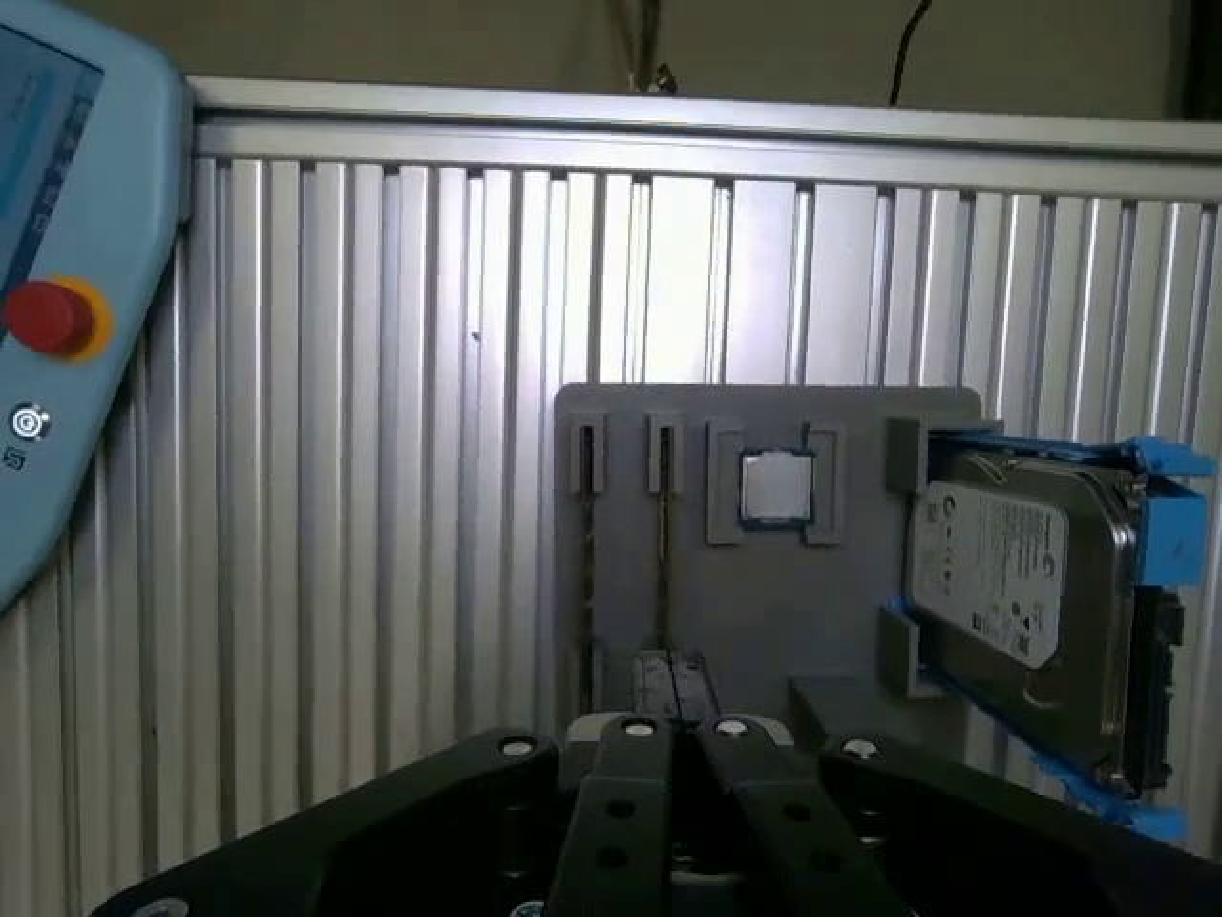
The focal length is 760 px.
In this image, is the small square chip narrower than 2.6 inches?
yes

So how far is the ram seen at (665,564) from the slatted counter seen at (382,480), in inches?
~5.7 inches

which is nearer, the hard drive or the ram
Pretty sure it's the hard drive.

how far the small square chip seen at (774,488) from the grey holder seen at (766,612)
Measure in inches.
They're about 2.5 inches apart.

